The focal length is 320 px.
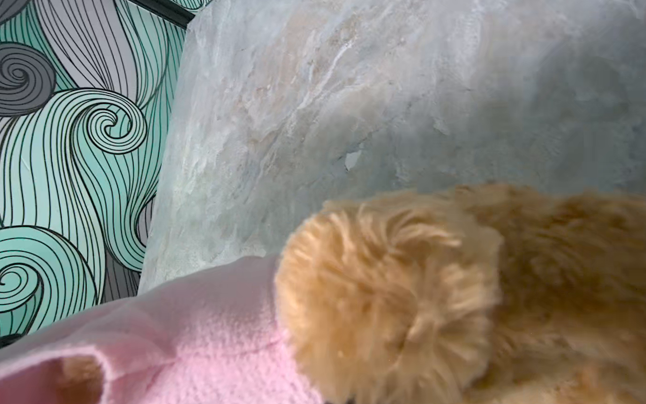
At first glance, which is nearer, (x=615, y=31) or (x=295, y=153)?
(x=615, y=31)

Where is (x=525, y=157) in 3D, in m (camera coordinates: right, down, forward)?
(0.116, -0.024, 0.170)

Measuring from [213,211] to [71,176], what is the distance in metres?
0.369

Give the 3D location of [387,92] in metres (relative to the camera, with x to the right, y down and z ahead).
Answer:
(0.054, -0.084, 0.256)

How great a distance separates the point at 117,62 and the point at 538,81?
0.772 m

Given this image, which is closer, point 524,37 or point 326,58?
point 524,37

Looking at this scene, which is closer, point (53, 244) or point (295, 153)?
point (295, 153)

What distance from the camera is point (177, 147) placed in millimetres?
638

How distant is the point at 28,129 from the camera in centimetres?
61.4

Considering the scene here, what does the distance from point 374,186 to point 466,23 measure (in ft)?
0.415

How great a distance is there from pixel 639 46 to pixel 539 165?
0.220 ft

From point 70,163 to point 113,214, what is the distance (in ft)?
0.371

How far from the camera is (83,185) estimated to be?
0.664 meters

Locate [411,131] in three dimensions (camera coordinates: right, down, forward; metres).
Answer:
(0.067, -0.049, 0.233)

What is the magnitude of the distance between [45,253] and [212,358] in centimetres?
70.4

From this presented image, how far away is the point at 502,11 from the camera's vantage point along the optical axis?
192 mm

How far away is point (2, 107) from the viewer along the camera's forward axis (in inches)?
23.38

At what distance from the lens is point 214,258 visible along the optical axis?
1.472ft

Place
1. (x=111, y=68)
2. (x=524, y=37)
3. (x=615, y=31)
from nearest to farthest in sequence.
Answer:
(x=615, y=31) → (x=524, y=37) → (x=111, y=68)

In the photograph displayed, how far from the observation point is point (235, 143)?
0.455m

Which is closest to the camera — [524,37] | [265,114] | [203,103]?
[524,37]

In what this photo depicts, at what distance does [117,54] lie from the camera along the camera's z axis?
689 mm

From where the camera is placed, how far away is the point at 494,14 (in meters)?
0.196
